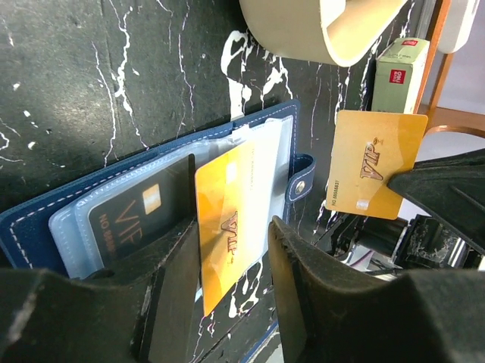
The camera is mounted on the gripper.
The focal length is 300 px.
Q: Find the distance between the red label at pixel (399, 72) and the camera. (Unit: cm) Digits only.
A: 27.2
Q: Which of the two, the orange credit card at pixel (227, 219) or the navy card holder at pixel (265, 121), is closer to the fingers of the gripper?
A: orange credit card
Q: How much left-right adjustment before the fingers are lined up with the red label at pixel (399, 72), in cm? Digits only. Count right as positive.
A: 15.1
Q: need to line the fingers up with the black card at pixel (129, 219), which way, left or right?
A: left
